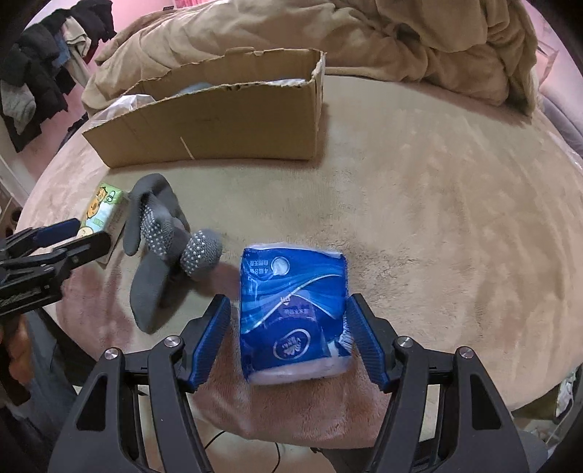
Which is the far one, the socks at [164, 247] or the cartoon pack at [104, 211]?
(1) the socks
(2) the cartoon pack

(2)

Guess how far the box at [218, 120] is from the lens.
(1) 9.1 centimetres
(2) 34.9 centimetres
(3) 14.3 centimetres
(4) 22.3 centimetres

(3)

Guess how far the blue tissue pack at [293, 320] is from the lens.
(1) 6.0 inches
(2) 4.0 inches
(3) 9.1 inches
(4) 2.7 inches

(2)

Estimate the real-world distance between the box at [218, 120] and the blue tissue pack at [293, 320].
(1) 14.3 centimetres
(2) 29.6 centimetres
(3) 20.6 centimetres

(1)

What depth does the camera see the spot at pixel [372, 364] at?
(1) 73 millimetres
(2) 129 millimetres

(1)

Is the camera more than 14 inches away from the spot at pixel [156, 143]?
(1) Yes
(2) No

(2)

